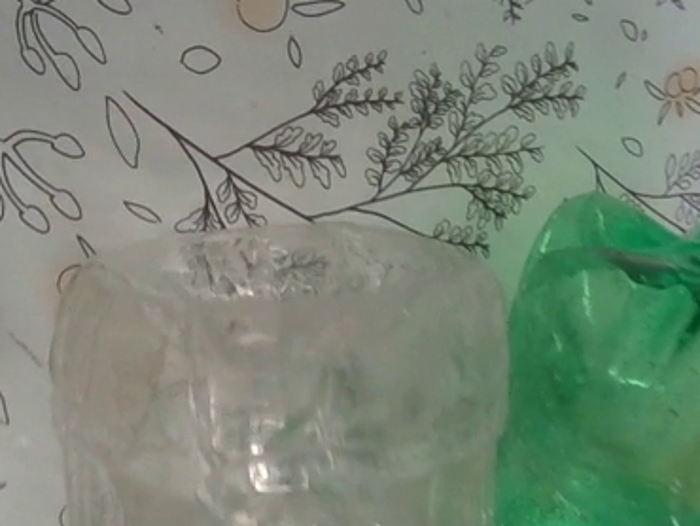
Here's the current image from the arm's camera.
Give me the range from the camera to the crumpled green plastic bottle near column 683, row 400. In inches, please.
The camera is 4.2 inches from the crumpled green plastic bottle near column 683, row 400.
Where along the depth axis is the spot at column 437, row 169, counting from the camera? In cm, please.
About 14.5 centimeters from the camera.
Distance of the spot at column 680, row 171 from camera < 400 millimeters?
yes
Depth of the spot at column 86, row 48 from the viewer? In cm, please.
Roughly 11.2 centimeters.
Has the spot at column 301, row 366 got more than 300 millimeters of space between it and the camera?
no
